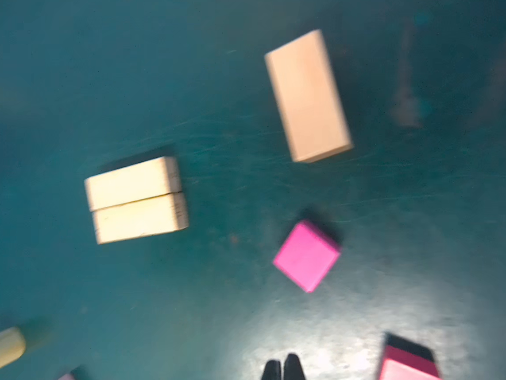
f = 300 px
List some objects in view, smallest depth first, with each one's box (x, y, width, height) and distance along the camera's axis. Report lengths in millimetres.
- wooden rectangular block: [265, 30, 87, 132], 163 mm
- light pink block: [273, 221, 67, 72], 184 mm
- wooden rectangular block: [85, 157, 96, 54], 215 mm
- wooden rectangular block: [93, 192, 95, 52], 215 mm

